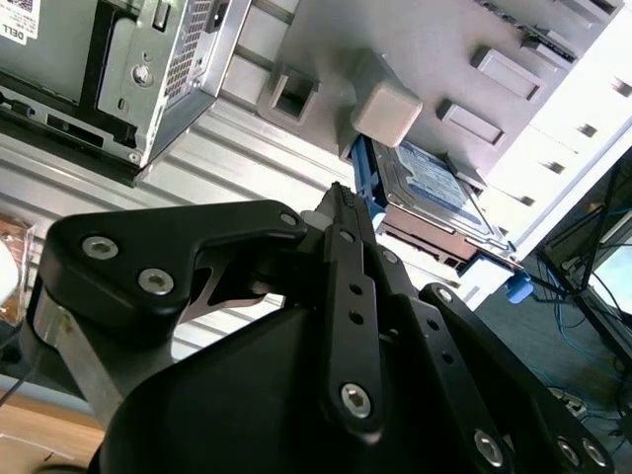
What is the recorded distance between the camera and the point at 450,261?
239 millimetres

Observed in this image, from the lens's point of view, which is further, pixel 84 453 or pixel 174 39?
pixel 84 453

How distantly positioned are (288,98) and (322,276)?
0.247 meters

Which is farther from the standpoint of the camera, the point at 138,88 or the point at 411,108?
the point at 411,108

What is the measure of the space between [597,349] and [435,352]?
1969mm

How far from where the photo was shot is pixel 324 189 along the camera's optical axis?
386mm

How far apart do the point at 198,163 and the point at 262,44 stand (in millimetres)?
124

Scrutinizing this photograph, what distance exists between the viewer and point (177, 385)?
6.1 centimetres

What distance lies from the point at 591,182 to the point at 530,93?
12.4cm

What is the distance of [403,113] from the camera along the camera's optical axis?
20.0cm

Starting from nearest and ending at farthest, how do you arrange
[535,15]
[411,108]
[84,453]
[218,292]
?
1. [218,292]
2. [411,108]
3. [535,15]
4. [84,453]

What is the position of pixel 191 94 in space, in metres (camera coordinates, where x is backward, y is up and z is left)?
(-0.303, 0.109, 0.096)

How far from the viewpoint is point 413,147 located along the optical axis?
33.8 centimetres

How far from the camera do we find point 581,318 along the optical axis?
1.526 meters

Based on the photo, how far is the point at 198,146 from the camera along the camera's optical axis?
0.365m

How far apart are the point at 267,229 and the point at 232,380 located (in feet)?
0.153

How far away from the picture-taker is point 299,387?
7.0 cm

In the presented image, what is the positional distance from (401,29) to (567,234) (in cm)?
125.2

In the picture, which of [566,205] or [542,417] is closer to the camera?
[542,417]

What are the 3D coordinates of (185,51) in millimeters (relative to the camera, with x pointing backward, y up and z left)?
(-237, 112, 79)

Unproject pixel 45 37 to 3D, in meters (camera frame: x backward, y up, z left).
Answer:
(-0.175, 0.089, 0.121)

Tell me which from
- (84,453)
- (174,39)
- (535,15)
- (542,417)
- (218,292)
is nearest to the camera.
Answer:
(542,417)

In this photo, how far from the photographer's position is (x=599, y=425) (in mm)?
1889
